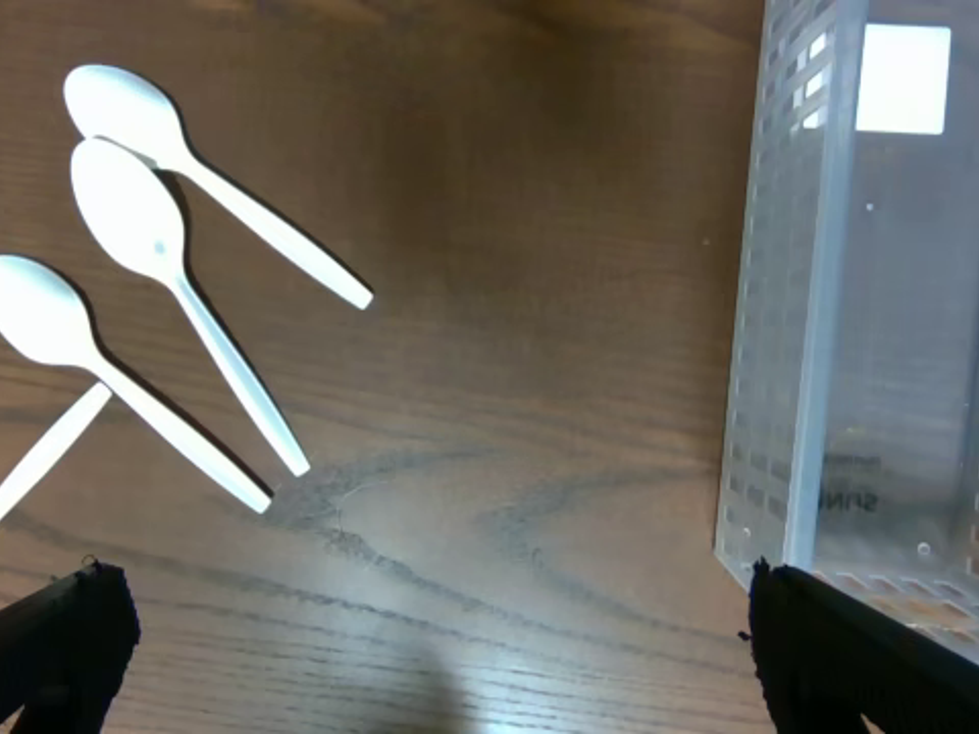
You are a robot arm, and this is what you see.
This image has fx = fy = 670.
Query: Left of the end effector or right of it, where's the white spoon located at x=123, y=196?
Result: Left, as far as I can tell.
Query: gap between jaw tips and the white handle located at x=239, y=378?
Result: Estimated at 8.5 in.
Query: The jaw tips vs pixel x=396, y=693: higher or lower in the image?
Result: The jaw tips are higher in the image.
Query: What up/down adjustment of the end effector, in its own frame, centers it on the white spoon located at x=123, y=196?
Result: Just 0.5 in up.
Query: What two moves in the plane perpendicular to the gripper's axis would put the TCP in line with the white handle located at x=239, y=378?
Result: Move 3.4 in left and 2.4 in down.
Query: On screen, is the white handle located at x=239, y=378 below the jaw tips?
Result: No.
